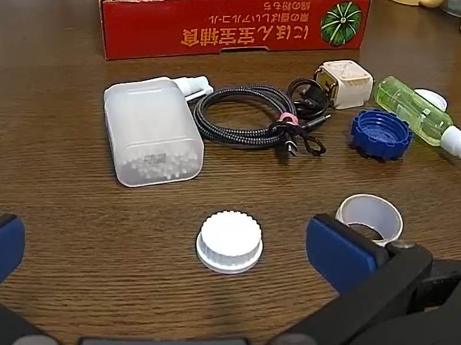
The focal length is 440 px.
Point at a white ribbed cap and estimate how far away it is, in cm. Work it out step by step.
Location: (230, 242)
Endpoints: (195, 242), (262, 242)
Size in the image = 262 − 195 = 67 px
True size ≈ 4.0 cm
Distance = focal length × true size / size in the image = 440 × 4.0 / 67 = 26.3 cm
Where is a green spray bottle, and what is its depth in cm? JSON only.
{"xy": [421, 121], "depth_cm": 35.3}
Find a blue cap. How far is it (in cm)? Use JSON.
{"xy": [381, 135], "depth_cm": 35.4}
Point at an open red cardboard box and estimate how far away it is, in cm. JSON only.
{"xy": [231, 31], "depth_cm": 49.7}
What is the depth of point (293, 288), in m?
0.239
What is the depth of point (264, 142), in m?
0.345
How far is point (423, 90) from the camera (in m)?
0.408
